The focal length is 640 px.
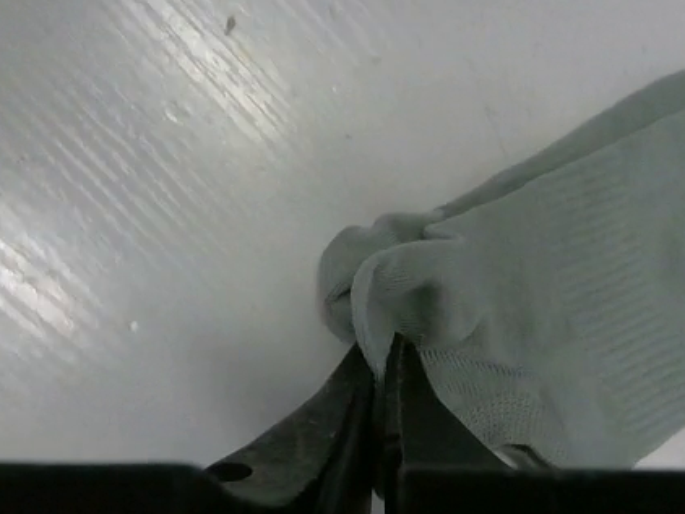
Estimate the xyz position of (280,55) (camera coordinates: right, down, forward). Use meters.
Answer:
(-0.014, -0.046, 0.149)

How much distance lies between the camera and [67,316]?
143 mm

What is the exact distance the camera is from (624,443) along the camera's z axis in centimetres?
15.9

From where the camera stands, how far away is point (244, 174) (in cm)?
14.8

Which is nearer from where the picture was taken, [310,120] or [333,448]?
[333,448]

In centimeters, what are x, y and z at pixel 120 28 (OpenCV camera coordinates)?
(-4.7, -4.9, 14.3)

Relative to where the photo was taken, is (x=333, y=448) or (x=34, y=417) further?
(x=34, y=417)

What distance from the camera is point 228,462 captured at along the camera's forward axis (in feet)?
0.26

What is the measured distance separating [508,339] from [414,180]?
0.04 meters

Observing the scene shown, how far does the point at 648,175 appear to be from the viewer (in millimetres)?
157

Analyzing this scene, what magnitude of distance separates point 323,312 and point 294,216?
0.02 metres

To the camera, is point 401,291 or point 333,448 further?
point 401,291

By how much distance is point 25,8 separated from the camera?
141 mm

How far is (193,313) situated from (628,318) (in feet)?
0.35

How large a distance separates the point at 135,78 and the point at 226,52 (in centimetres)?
2.0

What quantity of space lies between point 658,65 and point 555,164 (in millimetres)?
42

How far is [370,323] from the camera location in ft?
0.46

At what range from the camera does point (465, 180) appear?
156 mm

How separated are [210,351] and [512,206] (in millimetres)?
79

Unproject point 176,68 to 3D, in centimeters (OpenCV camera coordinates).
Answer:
(-3.6, -4.1, 14.5)

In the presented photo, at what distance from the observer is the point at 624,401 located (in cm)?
15.8
